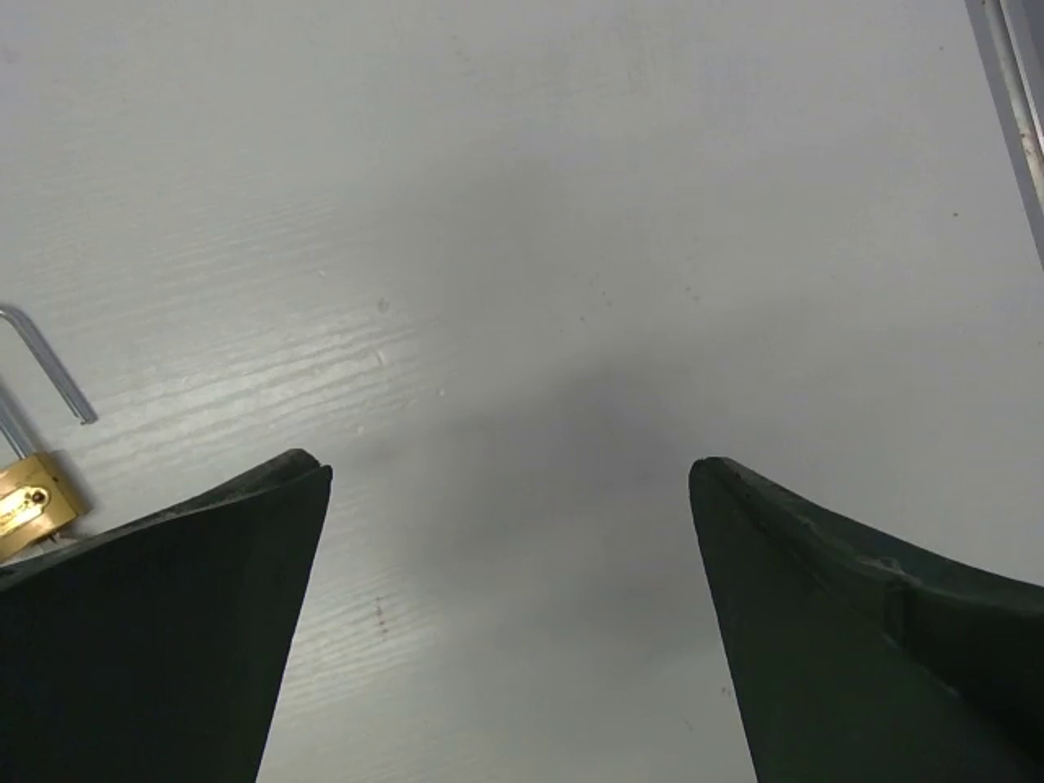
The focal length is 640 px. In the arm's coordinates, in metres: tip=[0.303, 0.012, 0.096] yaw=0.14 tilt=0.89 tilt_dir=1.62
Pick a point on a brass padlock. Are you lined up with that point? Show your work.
Brass padlock: pixel (41, 501)
Going straight down, the gripper lands at: (483, 439)
Error right in the picture ≈ -0.149 m
Error up in the picture ≈ -0.020 m
Picture right, in the arm's axes = (cos(yaw), sin(yaw)) = (cos(0.14), sin(0.14)) = (0.990, 0.140)
Picture up, in the arm's axes = (-sin(yaw), cos(yaw)) = (-0.140, 0.990)
Move = error right · picture right + error up · picture up = -0.149 · (0.990, 0.140) + (-0.020) · (-0.140, 0.990) = (-0.145, -0.041) m
Goal = tip + move = (0.303, 0.012) + (-0.145, -0.041) = (0.158, -0.029) m
Length of the move = √((-0.145)² + (-0.041)²) = 0.151 m
Lined up (within 0.02 m)? 0.151 ≥ 0.02, so no
